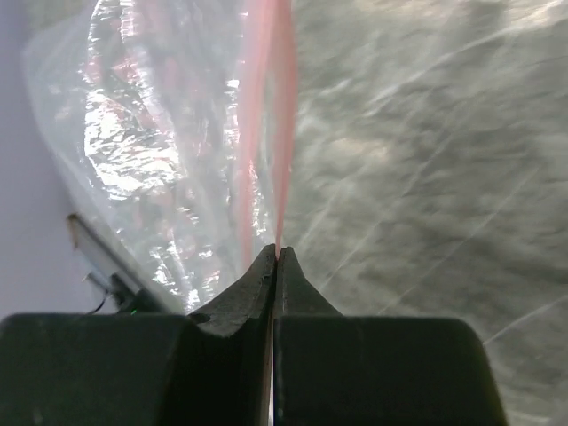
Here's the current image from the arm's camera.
distance to the spot at pixel (275, 168) minus distance to the spot at pixel (509, 77): 0.10 m
which farther the spot at pixel (269, 161) or the spot at pixel (226, 240): the spot at pixel (226, 240)
the spot at pixel (232, 90) camera range: 0.23 m
lens-to-spot at pixel (198, 227) distance: 0.32 m
camera-to-spot at pixel (239, 73) distance: 0.22 m
